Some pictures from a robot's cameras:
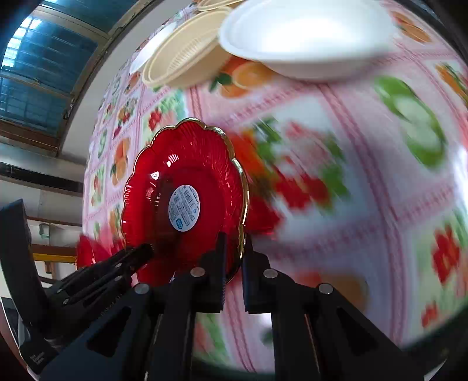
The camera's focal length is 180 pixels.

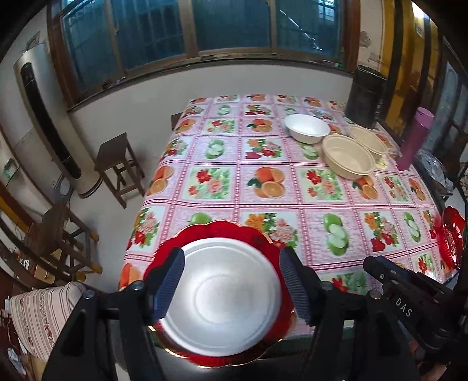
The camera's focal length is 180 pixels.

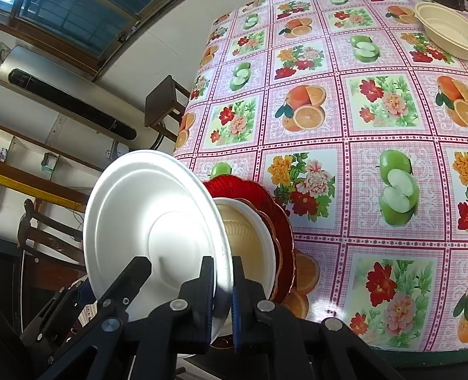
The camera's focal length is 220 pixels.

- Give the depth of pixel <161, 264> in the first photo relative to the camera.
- 15.1 cm
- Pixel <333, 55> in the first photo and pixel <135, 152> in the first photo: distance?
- 26.6 cm
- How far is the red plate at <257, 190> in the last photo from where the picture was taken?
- 22.9 cm
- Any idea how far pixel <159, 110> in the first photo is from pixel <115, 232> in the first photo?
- 19.7 cm
